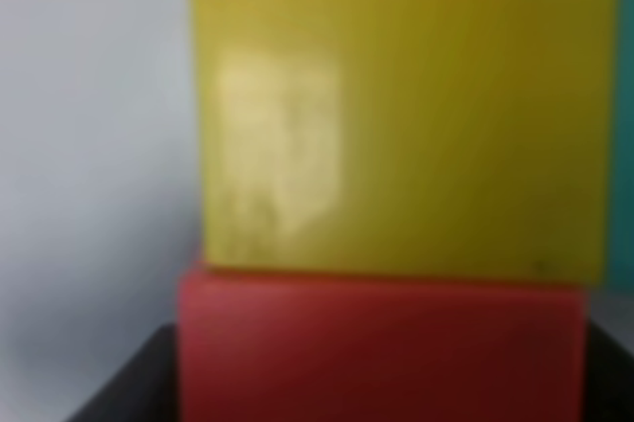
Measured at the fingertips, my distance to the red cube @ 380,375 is 1.1 inches.
